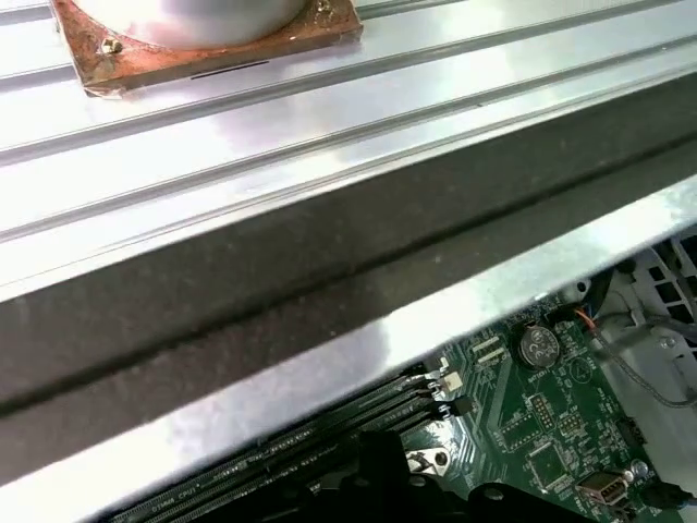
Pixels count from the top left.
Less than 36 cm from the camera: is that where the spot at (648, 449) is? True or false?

True.

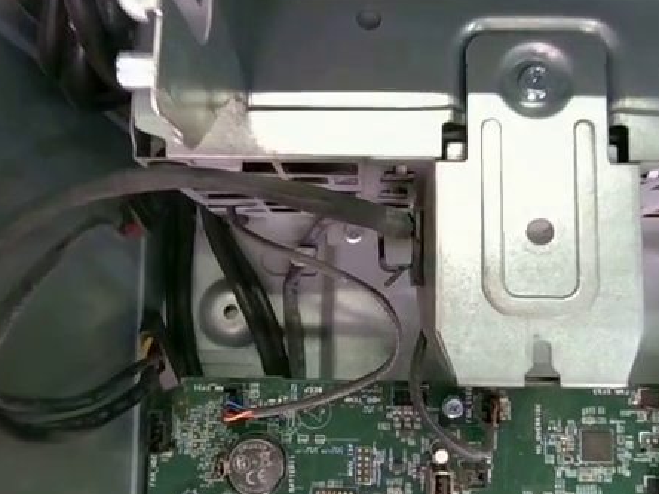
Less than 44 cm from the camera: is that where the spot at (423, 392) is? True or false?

True.

